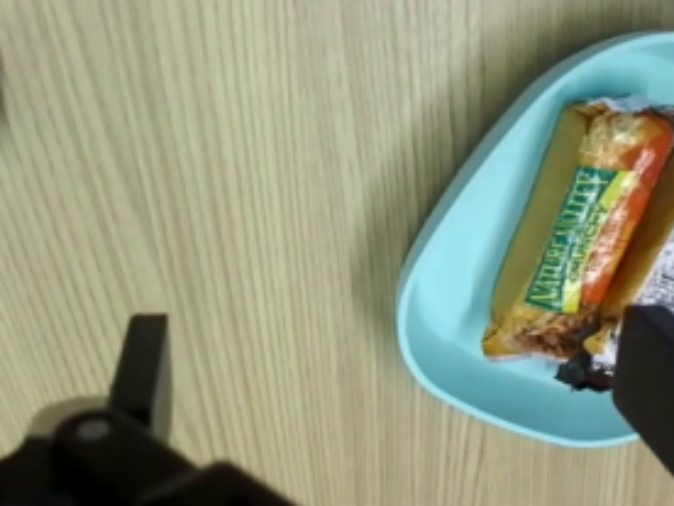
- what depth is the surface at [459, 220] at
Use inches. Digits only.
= 14
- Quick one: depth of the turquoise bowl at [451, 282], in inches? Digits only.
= 15
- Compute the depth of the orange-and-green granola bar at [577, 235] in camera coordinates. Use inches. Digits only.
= 14
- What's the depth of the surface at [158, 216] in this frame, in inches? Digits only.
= 13
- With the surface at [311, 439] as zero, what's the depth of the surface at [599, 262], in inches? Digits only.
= -2
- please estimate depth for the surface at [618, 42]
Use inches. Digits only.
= 12
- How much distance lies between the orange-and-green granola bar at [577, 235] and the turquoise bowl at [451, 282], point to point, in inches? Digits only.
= 2
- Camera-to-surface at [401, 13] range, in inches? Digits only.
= 12
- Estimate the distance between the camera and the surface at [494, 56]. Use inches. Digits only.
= 13
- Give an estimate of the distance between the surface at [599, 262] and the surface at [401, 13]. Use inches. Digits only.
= 5
